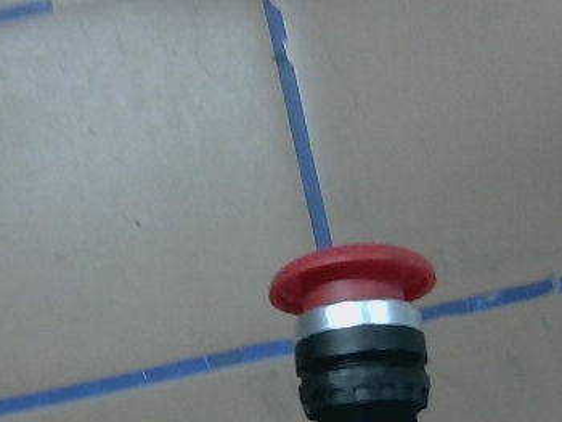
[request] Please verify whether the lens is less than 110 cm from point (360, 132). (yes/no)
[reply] yes
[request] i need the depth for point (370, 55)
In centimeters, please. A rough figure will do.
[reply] 47 cm
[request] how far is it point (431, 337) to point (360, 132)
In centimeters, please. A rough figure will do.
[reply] 13 cm
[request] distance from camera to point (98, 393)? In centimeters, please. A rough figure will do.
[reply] 45 cm
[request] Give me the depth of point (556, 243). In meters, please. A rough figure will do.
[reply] 0.45 m
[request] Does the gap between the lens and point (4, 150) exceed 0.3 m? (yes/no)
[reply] yes
